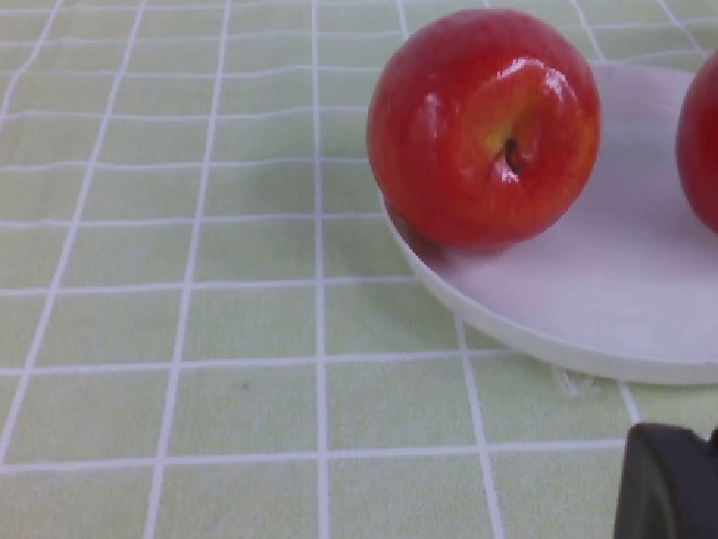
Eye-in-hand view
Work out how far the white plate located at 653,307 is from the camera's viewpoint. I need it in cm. 31
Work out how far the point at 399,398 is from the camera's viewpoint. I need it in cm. 28
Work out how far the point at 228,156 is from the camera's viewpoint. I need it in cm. 39
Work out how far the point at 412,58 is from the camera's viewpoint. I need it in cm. 29
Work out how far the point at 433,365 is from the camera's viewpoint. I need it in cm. 29
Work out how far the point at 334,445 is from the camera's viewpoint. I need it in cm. 27
